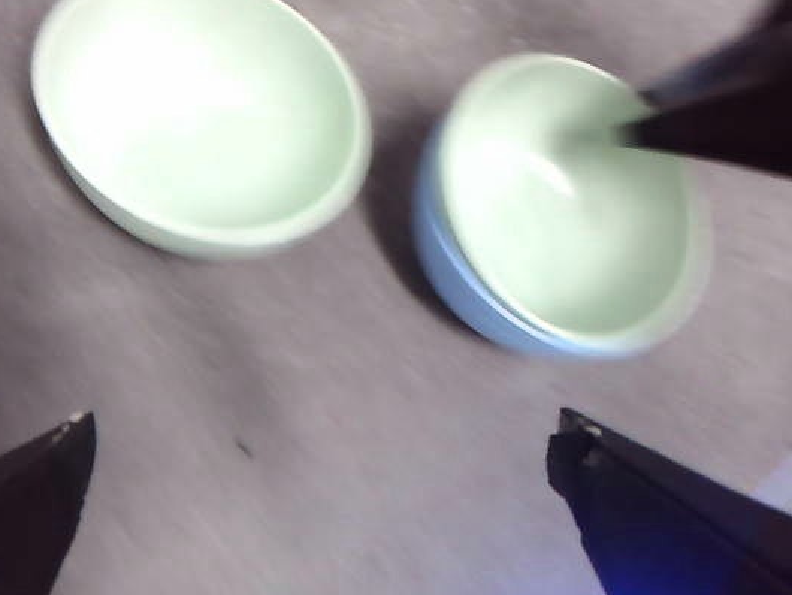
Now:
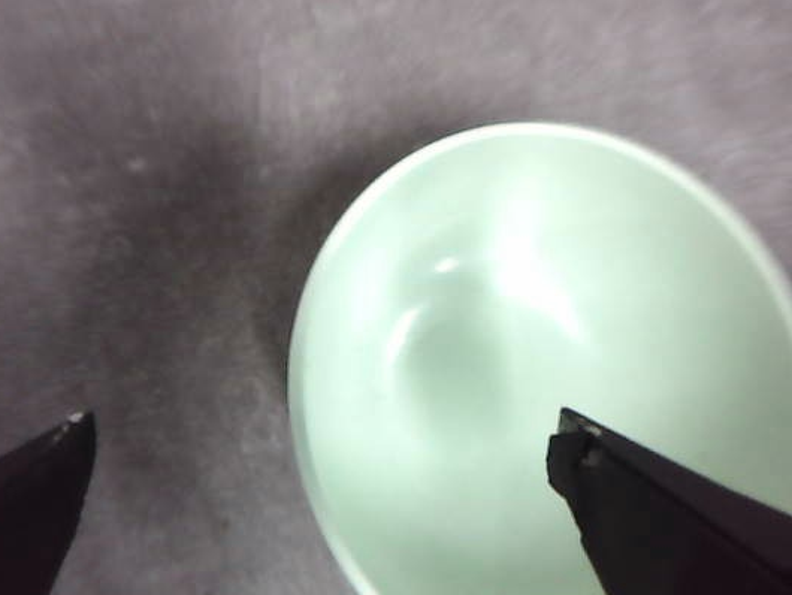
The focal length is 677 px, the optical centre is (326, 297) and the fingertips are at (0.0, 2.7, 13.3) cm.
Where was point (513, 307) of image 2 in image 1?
[190, 99]
